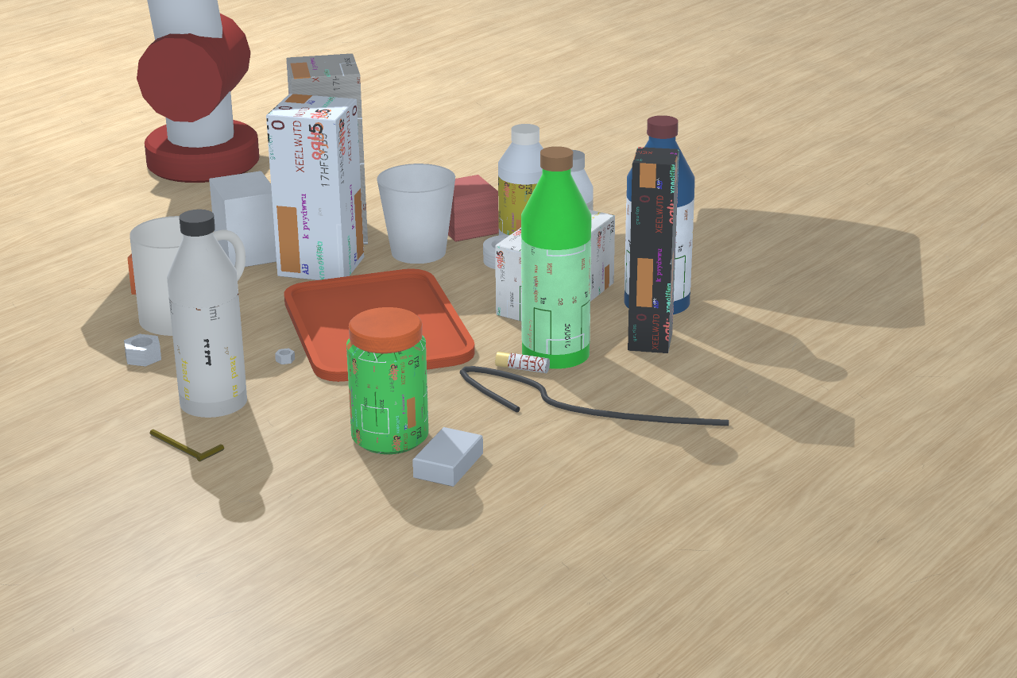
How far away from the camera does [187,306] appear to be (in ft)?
5.247

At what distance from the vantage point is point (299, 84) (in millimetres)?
1894

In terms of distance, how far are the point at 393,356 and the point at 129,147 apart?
84.6 cm

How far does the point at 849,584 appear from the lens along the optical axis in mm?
1406

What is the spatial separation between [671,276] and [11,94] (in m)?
1.114

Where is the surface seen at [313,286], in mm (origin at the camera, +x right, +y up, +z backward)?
(-200, 53, -1877)

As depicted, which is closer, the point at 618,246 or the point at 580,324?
the point at 580,324

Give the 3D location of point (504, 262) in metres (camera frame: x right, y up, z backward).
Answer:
(-0.004, 0.075, -1.798)

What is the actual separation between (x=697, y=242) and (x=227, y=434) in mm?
613

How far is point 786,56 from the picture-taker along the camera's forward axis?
8.380 ft

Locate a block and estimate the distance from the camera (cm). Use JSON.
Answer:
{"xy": [447, 456], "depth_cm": 154.3}

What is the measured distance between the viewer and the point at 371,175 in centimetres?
216.7

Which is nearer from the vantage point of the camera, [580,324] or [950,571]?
[950,571]

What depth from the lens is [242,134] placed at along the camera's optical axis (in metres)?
2.195

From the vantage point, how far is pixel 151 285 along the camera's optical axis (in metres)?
1.775

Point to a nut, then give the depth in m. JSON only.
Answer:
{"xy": [142, 350], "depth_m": 1.730}

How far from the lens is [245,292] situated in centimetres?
188.2

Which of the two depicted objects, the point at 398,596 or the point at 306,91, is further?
the point at 306,91

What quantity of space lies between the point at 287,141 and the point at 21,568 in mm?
580
